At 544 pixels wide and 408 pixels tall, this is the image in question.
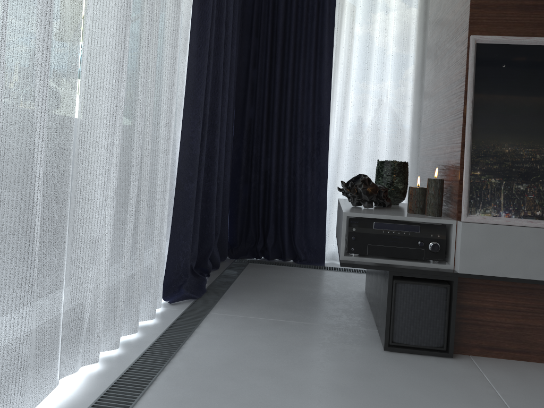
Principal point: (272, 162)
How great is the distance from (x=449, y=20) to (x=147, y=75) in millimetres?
1353

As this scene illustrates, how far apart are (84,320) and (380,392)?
91 centimetres

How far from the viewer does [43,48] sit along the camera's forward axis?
105cm

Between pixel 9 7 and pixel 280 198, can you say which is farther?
pixel 280 198

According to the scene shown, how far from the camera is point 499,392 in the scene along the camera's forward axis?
4.85 ft

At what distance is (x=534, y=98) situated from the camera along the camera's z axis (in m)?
1.74

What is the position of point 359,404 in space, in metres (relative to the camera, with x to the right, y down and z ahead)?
(0.25, 0.70, 1.35)

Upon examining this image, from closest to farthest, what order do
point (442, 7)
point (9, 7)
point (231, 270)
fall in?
point (9, 7) < point (442, 7) < point (231, 270)

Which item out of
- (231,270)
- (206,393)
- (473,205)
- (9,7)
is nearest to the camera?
(9,7)

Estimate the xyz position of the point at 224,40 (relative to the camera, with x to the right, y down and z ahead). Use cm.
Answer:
(-28, -72, 277)

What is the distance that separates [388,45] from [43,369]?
287cm

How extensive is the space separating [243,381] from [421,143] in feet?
5.32

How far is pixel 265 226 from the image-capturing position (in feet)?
11.0

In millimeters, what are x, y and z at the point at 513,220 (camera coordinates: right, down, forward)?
(881, 212, 1713)

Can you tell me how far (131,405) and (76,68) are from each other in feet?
3.00

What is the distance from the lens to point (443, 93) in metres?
2.11

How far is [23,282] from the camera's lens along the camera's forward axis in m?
1.07

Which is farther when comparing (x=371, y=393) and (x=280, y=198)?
(x=280, y=198)

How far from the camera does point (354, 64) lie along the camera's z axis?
336 centimetres

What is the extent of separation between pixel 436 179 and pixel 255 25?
6.30 feet

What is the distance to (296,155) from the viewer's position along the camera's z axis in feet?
10.7

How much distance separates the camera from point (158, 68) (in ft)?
6.20
